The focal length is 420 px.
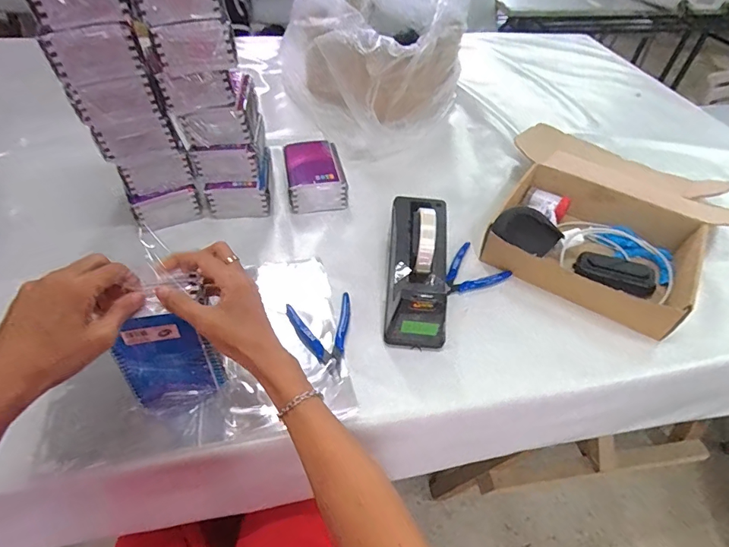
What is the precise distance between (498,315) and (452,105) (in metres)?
0.543

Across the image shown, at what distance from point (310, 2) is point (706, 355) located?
0.851 metres

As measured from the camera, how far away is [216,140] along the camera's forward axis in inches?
23.39

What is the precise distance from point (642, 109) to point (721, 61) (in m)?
1.655

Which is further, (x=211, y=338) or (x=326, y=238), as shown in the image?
(x=326, y=238)

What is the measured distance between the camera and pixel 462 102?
0.934m

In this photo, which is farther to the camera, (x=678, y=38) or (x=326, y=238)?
(x=678, y=38)

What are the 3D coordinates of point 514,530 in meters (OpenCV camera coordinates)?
(0.394, 0.675, 1.108)

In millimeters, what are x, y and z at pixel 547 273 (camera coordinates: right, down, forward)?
(256, 1, 592)

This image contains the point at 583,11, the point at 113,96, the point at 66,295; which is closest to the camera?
the point at 66,295

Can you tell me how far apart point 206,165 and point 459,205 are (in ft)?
1.343

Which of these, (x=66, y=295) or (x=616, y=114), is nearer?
(x=66, y=295)

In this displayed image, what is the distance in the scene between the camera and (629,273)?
610mm

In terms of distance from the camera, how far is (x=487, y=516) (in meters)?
1.127

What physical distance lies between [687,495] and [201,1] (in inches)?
61.08

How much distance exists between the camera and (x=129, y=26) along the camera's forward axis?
1.471 ft

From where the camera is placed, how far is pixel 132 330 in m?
0.392

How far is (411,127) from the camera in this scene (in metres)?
0.841

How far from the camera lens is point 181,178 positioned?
609 millimetres

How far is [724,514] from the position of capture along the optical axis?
3.704ft

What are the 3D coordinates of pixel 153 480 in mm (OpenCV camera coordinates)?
(-221, 216, 440)

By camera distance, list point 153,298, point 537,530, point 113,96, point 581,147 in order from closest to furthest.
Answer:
point 153,298 < point 113,96 < point 581,147 < point 537,530

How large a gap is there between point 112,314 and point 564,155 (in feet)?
2.542
